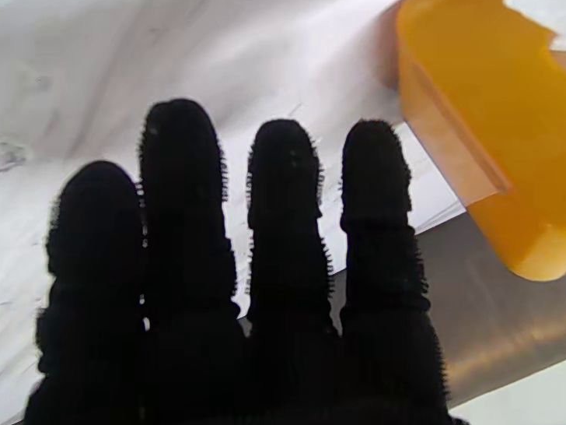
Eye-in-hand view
Distance of the point at 480,269 from the lens? Give it in meters. Just the number. 0.49
Find the distance between the point at 233,168 and the camera. Give it in meters. Just the number. 0.22
How distant is the point at 250,32 from the point at 563,412? Give it in meters. Just the number. 0.48
How far is the point at 250,32 from where the picture was taken? Give it in meters. Just the number. 0.15
Does the point at 204,73 appear closer to the camera than the point at 563,412 in this picture? True or false? True
Please determine how far apart the point at 483,361 and the point at 497,341 are. Give it in meters. Just the number. 0.03
How far from the camera would you say the point at 483,361 is? Give it in meters. Just the number. 0.46
